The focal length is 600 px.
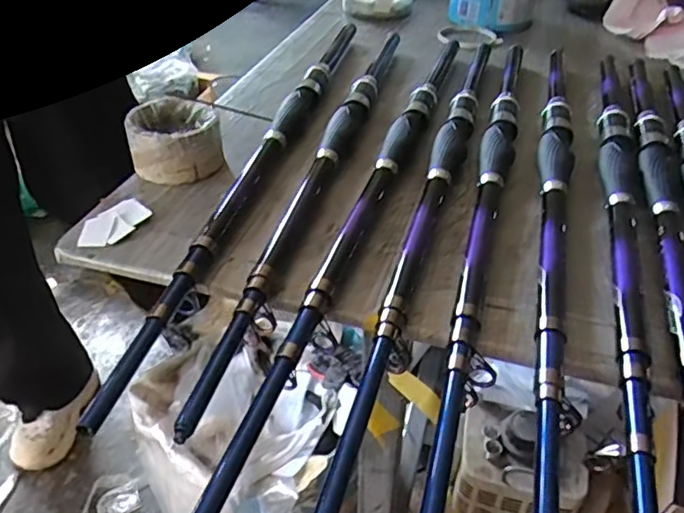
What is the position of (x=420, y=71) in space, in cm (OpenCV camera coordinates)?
(9.9, -23.5, 75.3)

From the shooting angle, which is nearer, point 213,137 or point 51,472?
point 213,137

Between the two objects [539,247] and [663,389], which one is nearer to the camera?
[663,389]

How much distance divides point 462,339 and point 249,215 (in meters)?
0.21

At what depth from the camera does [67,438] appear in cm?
122.2

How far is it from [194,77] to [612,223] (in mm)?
1728

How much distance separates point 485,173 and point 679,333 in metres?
0.20

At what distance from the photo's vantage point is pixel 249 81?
2.372ft

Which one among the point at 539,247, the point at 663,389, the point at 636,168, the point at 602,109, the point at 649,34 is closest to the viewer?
the point at 663,389

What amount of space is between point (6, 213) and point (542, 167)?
34.37 inches

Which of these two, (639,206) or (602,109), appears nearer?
(639,206)

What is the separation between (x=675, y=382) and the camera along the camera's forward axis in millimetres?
355

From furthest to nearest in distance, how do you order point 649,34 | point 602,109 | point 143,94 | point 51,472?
point 143,94 → point 51,472 → point 649,34 → point 602,109

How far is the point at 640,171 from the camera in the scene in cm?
52.8

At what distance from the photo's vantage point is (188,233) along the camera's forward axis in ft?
1.56

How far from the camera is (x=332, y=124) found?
1.933 ft

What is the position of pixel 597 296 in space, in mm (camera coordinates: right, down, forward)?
(178, 28, 415)

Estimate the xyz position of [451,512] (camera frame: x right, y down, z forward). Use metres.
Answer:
(0.178, 0.415, 0.964)

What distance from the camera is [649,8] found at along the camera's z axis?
0.86m

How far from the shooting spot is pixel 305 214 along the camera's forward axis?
0.50 meters

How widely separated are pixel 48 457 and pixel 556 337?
115.3 cm

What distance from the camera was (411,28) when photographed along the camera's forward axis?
89.7 cm

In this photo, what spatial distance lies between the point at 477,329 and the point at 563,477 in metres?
0.65
